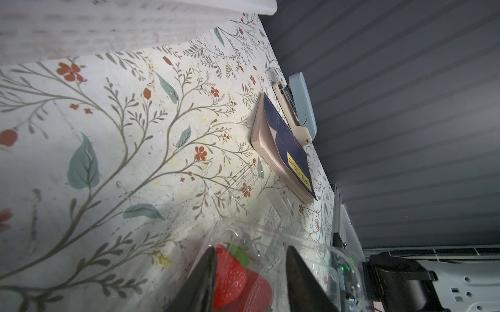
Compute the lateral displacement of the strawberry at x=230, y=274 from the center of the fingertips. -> For the strawberry at x=230, y=274: 14mm left.
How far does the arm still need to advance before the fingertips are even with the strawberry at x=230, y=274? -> 15mm more.
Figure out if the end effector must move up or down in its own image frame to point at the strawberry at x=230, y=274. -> It's down.
